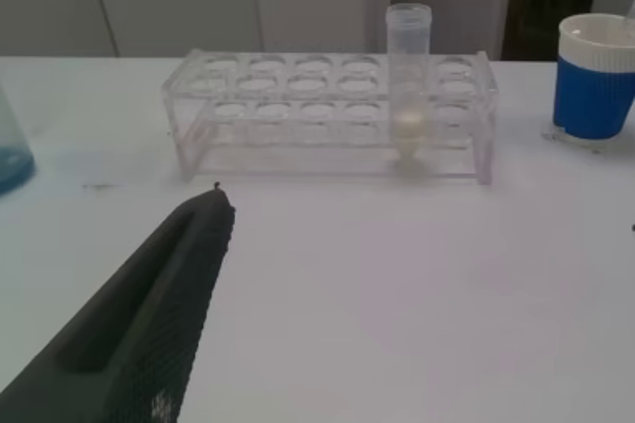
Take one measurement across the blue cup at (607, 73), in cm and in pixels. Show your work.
Actual size ≈ 10.4 cm
Opposite edges: (603, 141), (611, 15)
Size in the image = √((611 - 603)² + (141 - 15)²) = 126 px
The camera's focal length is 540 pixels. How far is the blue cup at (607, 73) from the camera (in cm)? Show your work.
Depth = focal length × actual size / size in the image = 540 × 10.4 / 126 = 44.6 cm
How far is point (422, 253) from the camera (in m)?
0.350
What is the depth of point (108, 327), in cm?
8.4
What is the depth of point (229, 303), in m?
0.317
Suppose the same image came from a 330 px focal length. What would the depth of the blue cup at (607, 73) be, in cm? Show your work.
Depth = focal length × actual size / size in the image = 330 × 10.4 / 126 = 27.2 cm
